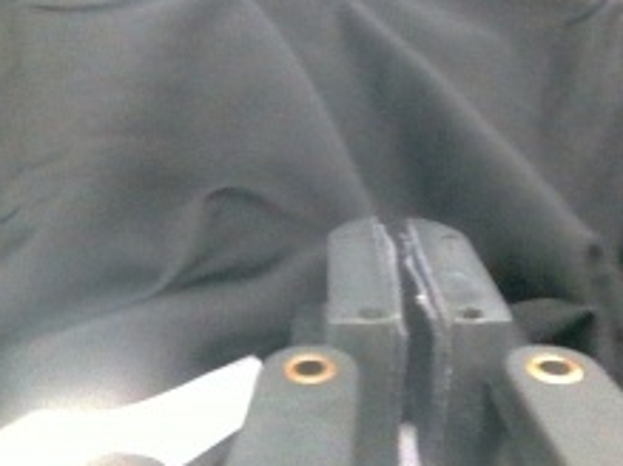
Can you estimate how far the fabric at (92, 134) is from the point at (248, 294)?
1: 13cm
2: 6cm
2: 6cm
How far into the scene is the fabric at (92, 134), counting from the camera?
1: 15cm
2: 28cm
1: 15cm
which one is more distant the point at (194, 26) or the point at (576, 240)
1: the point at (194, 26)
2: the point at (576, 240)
1: the point at (194, 26)
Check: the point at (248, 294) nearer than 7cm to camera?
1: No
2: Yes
1: No
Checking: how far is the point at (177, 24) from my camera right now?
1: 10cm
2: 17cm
2: 17cm
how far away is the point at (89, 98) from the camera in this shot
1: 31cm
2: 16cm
2: 16cm
